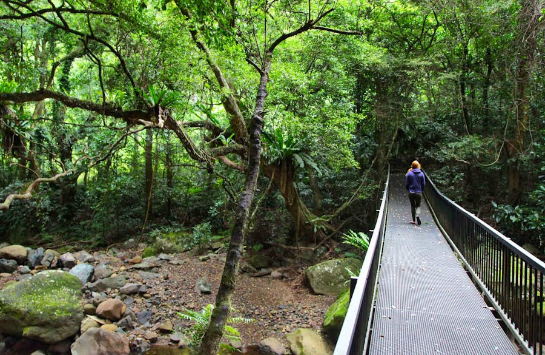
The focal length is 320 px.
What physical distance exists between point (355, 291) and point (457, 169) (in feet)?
42.1

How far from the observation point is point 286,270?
35.8 feet

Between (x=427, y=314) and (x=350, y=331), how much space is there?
7.49 feet

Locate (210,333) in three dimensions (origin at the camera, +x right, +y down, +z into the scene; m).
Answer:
(-0.66, 1.66, 3.46)

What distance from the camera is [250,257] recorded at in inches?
453

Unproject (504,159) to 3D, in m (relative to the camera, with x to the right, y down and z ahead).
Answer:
(8.33, -0.63, 11.66)

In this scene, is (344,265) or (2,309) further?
(344,265)

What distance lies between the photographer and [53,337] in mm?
6352

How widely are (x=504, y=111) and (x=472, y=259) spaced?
32.3 ft

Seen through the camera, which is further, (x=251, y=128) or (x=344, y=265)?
(x=344, y=265)

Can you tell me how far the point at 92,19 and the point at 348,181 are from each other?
9.95 meters

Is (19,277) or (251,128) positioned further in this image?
(19,277)

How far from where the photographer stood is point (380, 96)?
12.3 metres

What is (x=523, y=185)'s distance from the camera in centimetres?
1088

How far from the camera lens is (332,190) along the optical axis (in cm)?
1374

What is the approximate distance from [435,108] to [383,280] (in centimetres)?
1086

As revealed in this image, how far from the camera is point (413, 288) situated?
13.9 ft

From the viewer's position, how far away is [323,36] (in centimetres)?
976

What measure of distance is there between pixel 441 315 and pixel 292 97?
6.26 m

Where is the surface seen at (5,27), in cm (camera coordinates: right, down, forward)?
(-630, -354, 764)

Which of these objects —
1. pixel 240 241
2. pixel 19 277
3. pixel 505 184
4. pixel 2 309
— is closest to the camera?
pixel 240 241

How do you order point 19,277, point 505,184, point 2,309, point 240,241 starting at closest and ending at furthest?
point 240,241 < point 2,309 < point 19,277 < point 505,184

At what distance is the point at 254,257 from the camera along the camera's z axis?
450 inches
